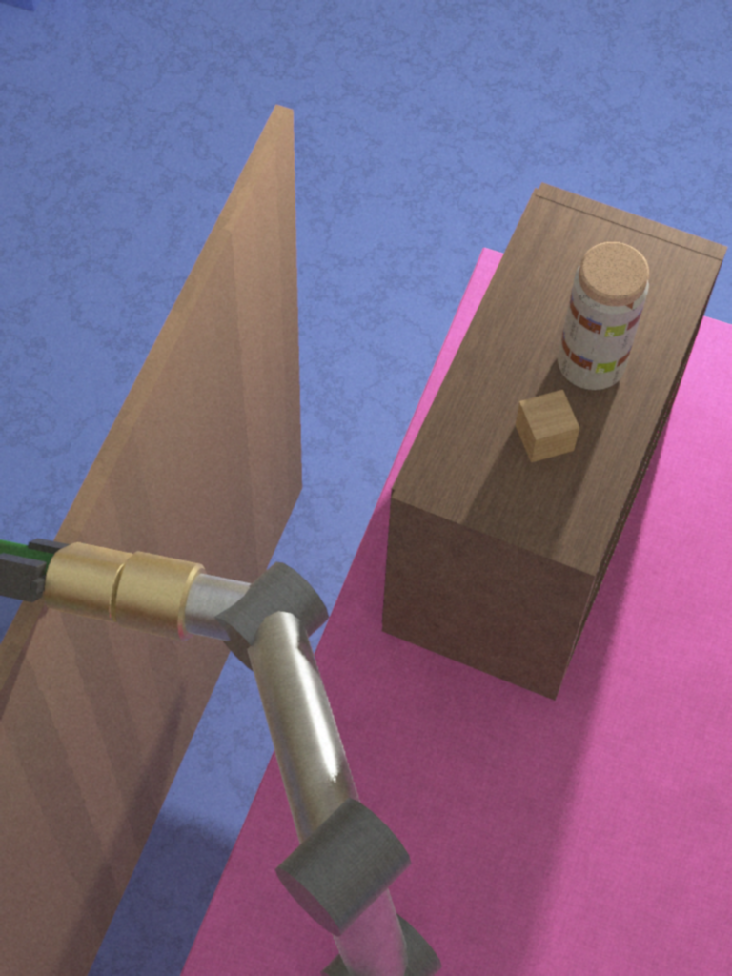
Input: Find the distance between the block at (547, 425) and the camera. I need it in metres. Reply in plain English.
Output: Somewhere near 1.47 m.
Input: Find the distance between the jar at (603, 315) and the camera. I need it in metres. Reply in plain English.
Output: Somewhere near 1.43 m.
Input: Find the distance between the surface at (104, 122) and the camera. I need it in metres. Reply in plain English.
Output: Somewhere near 2.97 m.
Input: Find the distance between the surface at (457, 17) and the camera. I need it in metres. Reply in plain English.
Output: Somewhere near 3.10 m.
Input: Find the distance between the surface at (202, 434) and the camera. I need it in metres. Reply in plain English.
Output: Somewhere near 1.96 m.
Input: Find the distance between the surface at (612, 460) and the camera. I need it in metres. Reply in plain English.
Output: Somewhere near 1.50 m.
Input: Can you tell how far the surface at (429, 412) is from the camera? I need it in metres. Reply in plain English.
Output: That's 1.52 m.
